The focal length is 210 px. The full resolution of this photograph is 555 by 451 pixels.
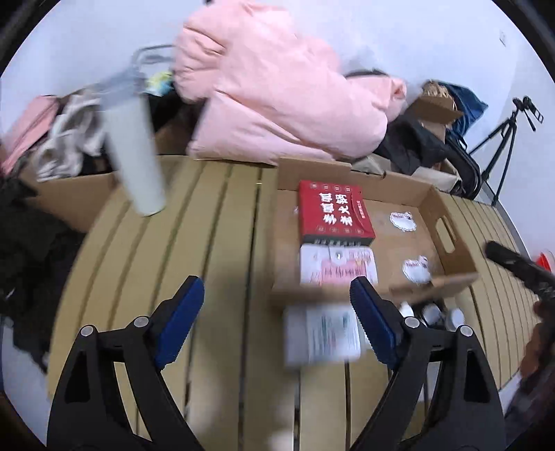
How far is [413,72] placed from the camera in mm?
616

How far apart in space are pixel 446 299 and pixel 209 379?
14.09 inches

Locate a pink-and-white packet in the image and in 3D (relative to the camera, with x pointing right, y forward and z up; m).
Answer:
[338, 265], at (0.079, 0.255, -0.056)

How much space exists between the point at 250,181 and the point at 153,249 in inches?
7.83

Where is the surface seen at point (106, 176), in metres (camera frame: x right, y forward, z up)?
(-0.355, 0.338, 0.094)

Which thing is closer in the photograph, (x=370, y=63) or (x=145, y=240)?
(x=145, y=240)

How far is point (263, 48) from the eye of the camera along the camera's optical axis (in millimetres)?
273

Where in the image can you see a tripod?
[505,135]

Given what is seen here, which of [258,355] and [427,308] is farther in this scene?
[427,308]

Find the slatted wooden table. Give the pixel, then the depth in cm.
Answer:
(194, 243), 28.0 cm

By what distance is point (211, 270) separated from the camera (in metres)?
0.256

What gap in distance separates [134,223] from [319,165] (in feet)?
1.010

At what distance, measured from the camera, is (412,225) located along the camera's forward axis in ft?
1.117

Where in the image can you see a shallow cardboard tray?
(447,228)

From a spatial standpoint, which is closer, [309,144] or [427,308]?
[427,308]

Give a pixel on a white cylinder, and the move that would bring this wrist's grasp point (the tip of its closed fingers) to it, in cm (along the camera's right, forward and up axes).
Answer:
(133, 152), offset (-18.0, 8.8, 12.2)

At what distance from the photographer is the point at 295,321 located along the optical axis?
0.616ft

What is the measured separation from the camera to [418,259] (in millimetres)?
292

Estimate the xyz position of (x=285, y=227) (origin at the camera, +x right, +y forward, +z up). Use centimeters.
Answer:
(1.4, 30.9, -0.9)

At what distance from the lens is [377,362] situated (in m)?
0.193

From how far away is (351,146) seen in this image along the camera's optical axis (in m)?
0.375

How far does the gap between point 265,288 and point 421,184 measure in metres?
0.342

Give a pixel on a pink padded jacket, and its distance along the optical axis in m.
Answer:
(277, 90), 0.300 m
